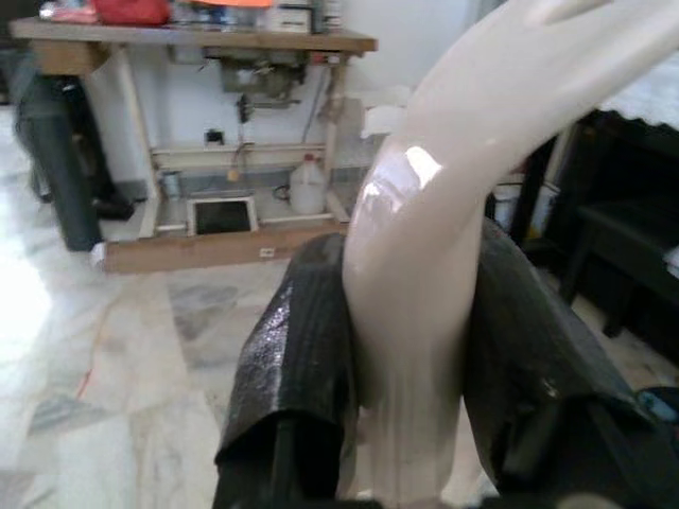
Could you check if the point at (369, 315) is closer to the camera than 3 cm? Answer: No
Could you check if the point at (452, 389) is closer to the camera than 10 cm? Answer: Yes
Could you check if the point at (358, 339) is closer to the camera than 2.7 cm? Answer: No
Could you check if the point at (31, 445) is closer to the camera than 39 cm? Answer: No
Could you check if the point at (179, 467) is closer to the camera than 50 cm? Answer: No
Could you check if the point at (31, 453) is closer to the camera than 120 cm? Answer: Yes
